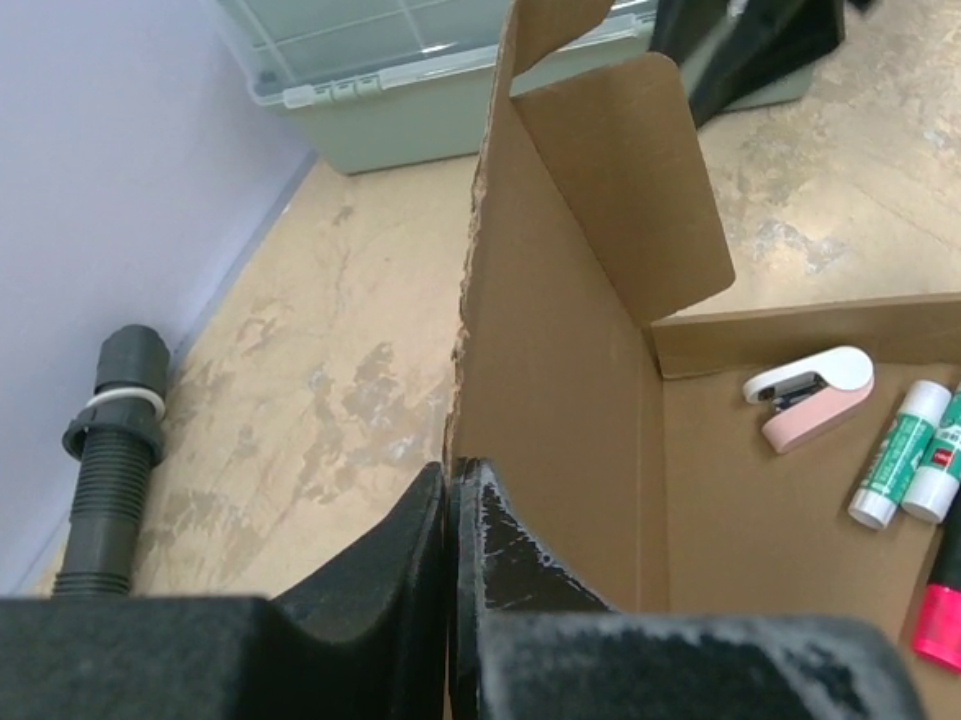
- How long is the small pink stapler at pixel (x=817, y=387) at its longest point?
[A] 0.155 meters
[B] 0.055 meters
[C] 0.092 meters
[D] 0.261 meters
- B
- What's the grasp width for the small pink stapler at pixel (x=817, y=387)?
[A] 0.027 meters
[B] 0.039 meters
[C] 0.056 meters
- B
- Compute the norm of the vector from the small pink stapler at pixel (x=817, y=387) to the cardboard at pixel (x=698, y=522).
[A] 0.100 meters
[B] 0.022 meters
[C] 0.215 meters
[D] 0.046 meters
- A
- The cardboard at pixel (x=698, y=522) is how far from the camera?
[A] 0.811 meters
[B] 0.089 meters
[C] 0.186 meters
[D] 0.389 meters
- D
